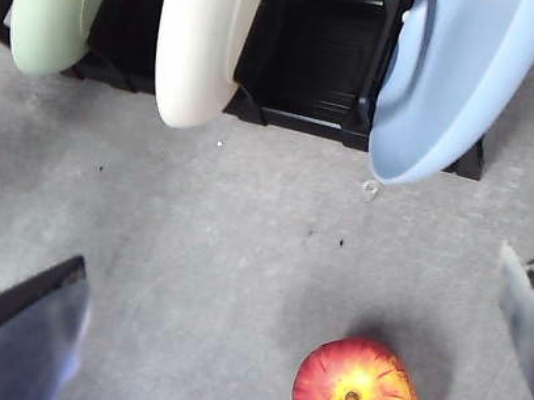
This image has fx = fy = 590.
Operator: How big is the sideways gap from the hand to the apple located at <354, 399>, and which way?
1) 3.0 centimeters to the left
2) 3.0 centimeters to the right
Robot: 2) 3.0 centimeters to the right
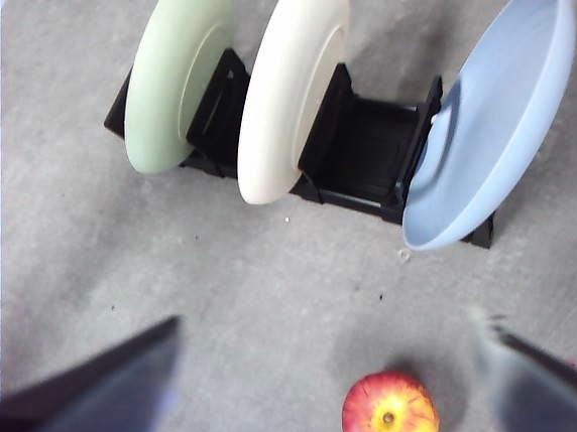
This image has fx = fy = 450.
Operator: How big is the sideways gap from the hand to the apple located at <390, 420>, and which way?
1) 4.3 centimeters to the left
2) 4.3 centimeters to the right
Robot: 2) 4.3 centimeters to the right
